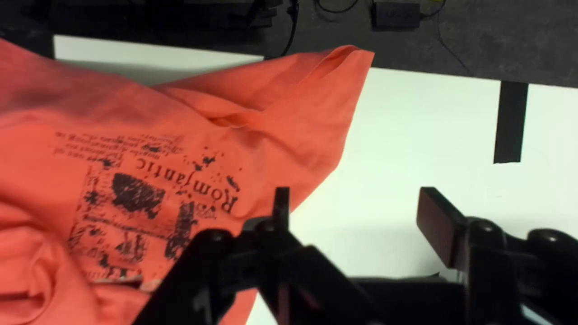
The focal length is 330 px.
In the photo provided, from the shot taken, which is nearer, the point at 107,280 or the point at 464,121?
the point at 107,280

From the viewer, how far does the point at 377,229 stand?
0.42 meters

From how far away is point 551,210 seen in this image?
1.674 feet

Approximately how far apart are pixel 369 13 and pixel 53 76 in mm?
1154

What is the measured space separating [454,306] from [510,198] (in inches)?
18.93

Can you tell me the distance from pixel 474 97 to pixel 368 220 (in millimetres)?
214

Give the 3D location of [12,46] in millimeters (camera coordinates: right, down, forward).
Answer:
(-227, -96, 270)

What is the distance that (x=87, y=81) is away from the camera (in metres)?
0.28

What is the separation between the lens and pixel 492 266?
0.09 metres

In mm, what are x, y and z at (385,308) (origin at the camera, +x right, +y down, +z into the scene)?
(23, 35, 80)

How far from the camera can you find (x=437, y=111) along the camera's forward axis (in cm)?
41.9

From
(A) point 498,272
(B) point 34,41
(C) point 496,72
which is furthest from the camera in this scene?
(C) point 496,72

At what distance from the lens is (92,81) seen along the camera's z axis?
283 mm

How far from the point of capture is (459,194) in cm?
45.0

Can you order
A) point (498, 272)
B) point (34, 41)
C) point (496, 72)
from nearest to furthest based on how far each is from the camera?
point (498, 272) < point (34, 41) < point (496, 72)

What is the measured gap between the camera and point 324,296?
0.08 meters

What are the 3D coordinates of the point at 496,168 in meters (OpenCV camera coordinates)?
(0.286, 0.007, 0.462)

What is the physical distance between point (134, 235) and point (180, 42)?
0.87 m

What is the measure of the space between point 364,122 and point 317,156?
0.250 ft

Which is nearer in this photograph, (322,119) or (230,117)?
(230,117)

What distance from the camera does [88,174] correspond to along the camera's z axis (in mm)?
308

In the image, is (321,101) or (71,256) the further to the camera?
(321,101)

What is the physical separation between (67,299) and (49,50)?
0.717ft
